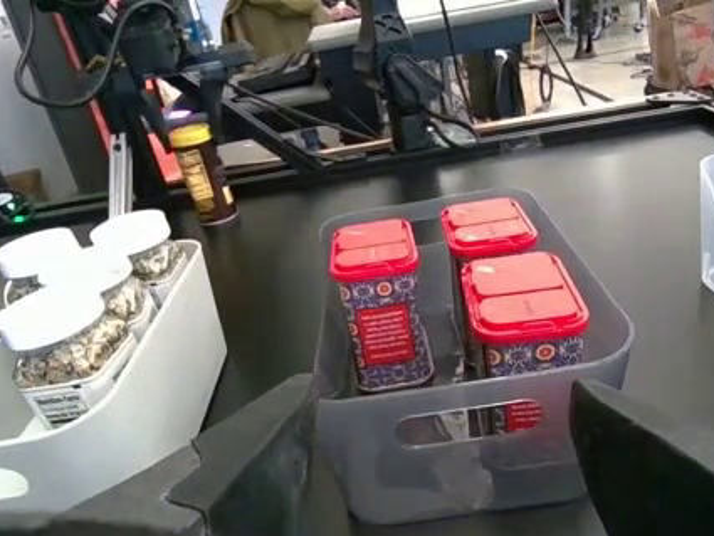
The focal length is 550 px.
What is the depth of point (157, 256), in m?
0.334
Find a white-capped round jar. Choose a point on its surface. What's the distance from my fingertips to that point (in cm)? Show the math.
Where the fingertips would meet: at (448, 401), depth ≈ 10.9 cm
White-capped round jar: at (94, 269), depth ≈ 29.6 cm
Ahead = object depth - fingertip depth = 29.6 - 10.9 = 18.7 cm
Right of the fingertips ≈ -17.5 cm
Down from the fingertips ≈ -4.0 cm
Straight-line distance = √(ahead² + right² + down²) = √(18.7² + (-17.5)² + (-4.0)²) = 25.9 cm
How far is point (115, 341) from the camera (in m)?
0.269
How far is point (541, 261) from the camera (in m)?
0.265
